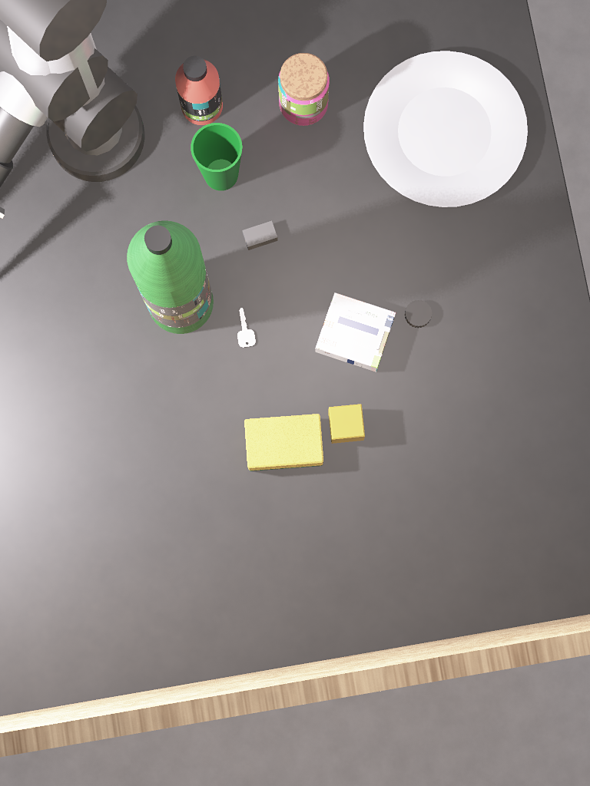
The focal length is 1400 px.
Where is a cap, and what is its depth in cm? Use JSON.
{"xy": [418, 314], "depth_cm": 186.8}
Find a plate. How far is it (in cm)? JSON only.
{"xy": [445, 129], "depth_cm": 191.8}
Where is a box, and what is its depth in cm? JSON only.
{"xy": [355, 331], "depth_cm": 184.7}
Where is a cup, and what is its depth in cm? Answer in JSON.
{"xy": [217, 154], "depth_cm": 189.7}
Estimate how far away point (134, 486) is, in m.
1.842
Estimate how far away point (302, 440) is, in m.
1.811
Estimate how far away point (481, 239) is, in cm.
189.6
